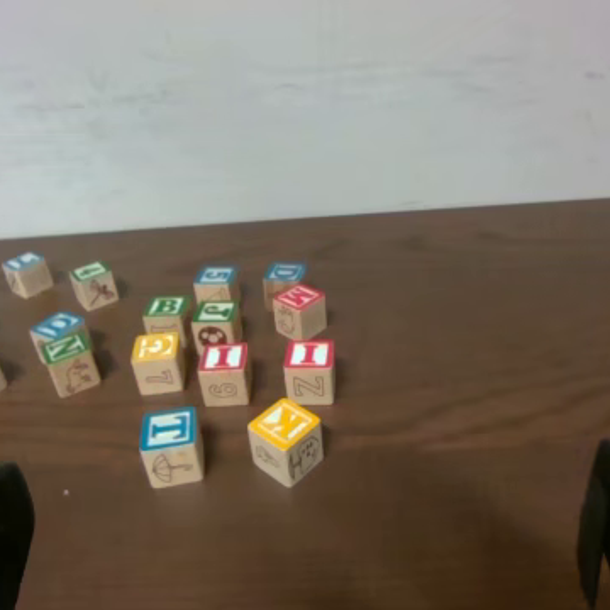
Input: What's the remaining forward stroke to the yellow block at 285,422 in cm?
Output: 17.8
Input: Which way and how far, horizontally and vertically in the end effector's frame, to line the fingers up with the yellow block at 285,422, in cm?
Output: 0.7 to the left and 11.6 down
